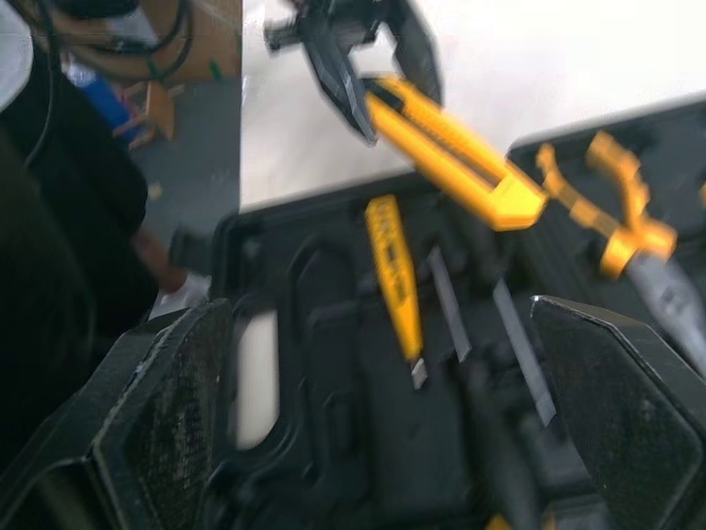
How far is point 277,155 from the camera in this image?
357mm

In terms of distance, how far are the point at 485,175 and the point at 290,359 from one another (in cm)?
13.7

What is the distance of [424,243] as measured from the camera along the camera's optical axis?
259 mm

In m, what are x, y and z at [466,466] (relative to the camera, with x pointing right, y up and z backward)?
(0.050, -0.087, -0.187)

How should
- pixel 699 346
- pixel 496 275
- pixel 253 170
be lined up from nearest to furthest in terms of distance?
pixel 699 346
pixel 496 275
pixel 253 170

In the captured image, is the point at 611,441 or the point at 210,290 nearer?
the point at 611,441

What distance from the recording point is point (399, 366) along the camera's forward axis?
218mm

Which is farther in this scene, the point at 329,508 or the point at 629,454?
the point at 329,508

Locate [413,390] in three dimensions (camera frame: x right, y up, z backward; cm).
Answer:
(3.1, -6.0, -20.9)

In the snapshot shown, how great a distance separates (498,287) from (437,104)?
0.103 meters

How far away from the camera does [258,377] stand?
242 millimetres

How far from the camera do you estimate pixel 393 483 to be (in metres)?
0.189

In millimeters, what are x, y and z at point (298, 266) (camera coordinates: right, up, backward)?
(-32, 0, -270)

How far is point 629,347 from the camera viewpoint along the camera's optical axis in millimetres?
66

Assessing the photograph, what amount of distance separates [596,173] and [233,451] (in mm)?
253

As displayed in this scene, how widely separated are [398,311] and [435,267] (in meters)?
0.037

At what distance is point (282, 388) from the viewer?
0.225m

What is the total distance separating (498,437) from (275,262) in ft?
0.529

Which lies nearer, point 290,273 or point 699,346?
point 699,346

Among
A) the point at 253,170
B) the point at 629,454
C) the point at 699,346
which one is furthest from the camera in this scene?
the point at 253,170

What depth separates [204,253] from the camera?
27.4 centimetres

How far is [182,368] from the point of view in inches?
2.75

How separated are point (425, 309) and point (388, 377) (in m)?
0.043
